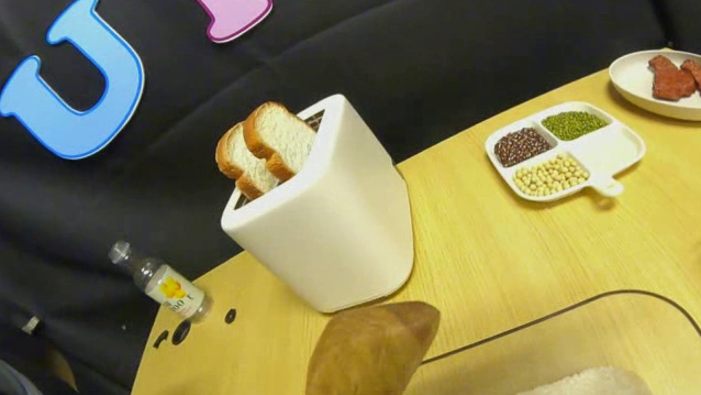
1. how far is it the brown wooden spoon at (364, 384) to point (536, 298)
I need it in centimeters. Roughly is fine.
20 centimeters.
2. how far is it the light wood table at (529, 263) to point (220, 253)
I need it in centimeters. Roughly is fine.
57 centimeters.
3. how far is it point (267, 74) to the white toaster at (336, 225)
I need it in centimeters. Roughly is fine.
36 centimeters.
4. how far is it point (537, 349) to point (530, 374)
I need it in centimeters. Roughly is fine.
2 centimeters.
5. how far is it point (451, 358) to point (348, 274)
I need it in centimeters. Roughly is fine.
12 centimeters.
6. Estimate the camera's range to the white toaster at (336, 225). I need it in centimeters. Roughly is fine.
28 centimeters.
